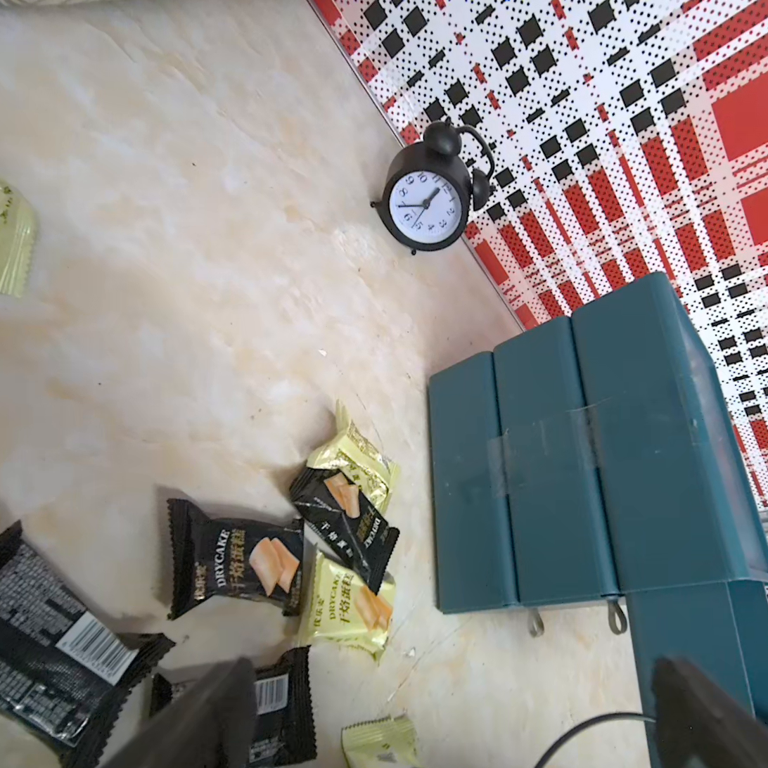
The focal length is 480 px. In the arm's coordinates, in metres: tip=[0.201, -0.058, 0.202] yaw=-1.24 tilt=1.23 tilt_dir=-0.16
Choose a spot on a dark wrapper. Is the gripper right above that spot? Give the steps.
Dark wrapper: at (9, 640)
Going straight down, the gripper lands at: (99, 695)
Error right in the picture ~ -0.033 m
Error up in the picture ~ 0.017 m
Picture right, in the arm's axes = (cos(yaw), sin(yaw)) = (cos(-1.24), sin(-1.24)) = (0.325, -0.946)
Picture up, in the arm's axes = (-sin(yaw), cos(yaw)) = (0.946, 0.325)
Move = error right * picture right + error up * picture up = -0.033 * (0.325, -0.946) + 0.017 * (0.946, 0.325) = (0.005, 0.037) m
New position = tip + move = (0.201, -0.058) + (0.005, 0.037) = (0.206, -0.021) m
Length of the move = sqrt(0.005**2 + 0.037**2) = 0.037 m
Lined up (within 0.02 m)? 0.037 >= 0.02, so no
